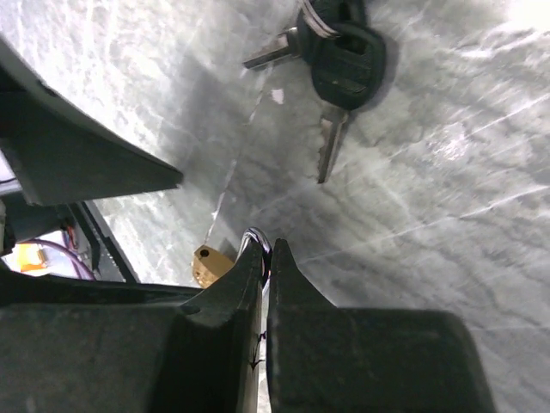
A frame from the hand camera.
shallower of the surface at (425, 80) and the surface at (270, 197):
The surface at (425, 80)
which nearer the surface at (339, 299) or the surface at (497, 61):
The surface at (497, 61)
3D dist the surface at (339, 299) to the surface at (150, 293):
7.5 centimetres
the surface at (440, 265)-the surface at (150, 293) closer to camera:
The surface at (440, 265)
the surface at (385, 176) z-depth:
10.8 centimetres
